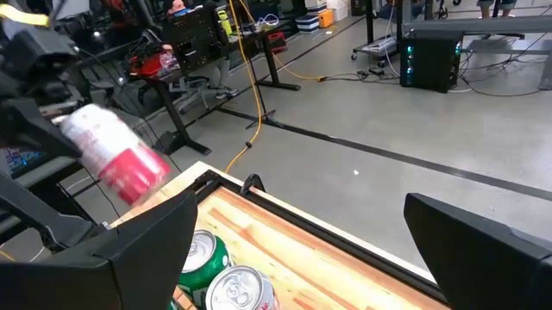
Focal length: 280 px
**Question:** move needed by the fingertips to reach the green can at pixel [208, 261], gripper frame
In inches, please.
**Answer:** 3.4 in to the left; 5.9 in down; 5.4 in forward

